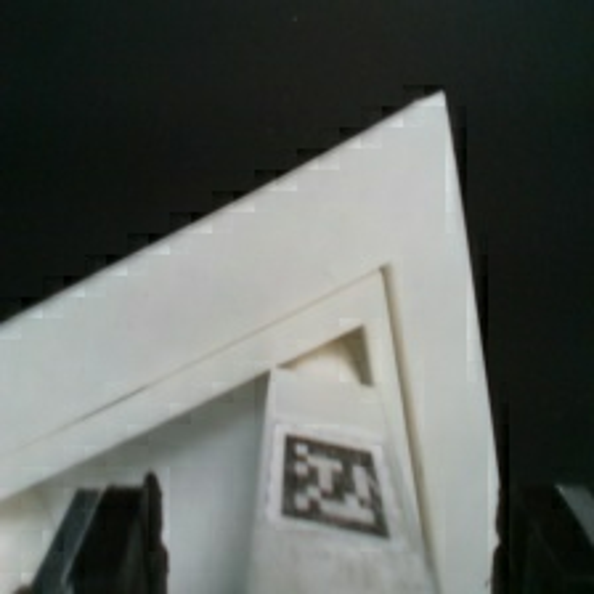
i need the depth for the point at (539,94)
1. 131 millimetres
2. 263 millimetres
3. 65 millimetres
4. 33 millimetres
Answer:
1
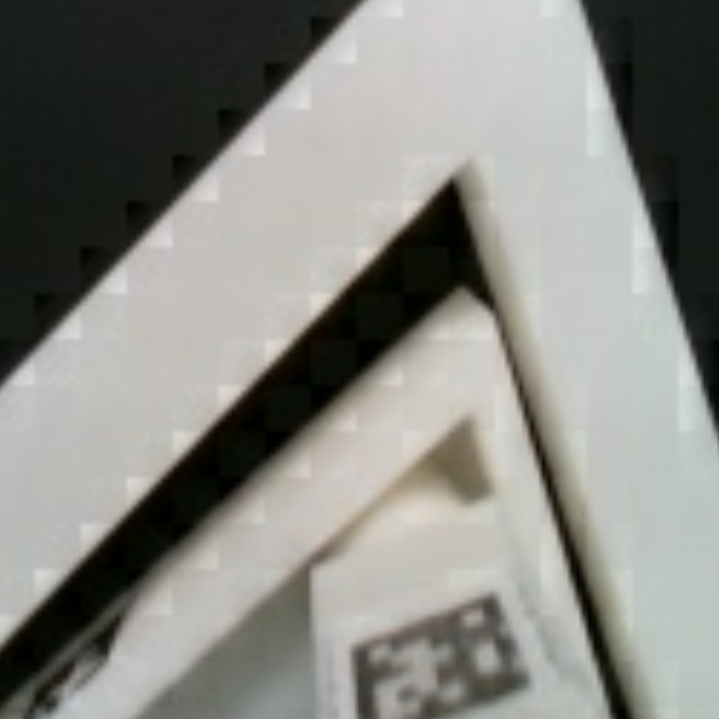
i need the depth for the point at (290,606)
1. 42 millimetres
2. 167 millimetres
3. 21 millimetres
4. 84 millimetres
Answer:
2
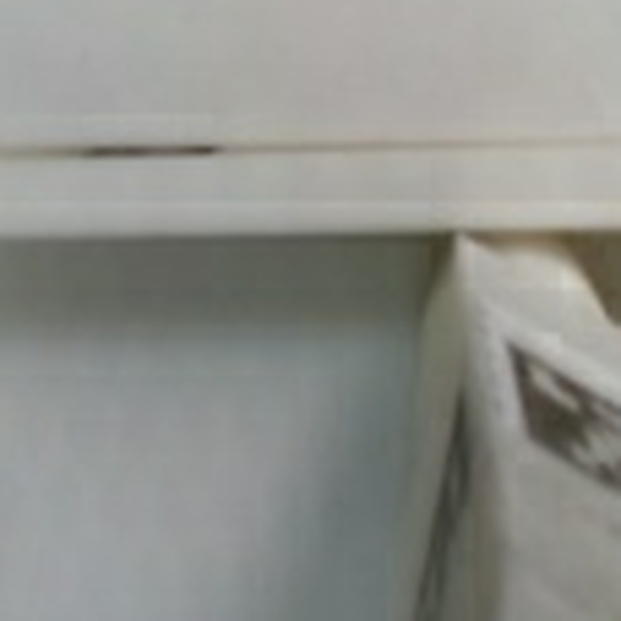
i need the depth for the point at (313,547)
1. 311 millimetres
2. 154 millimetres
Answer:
2
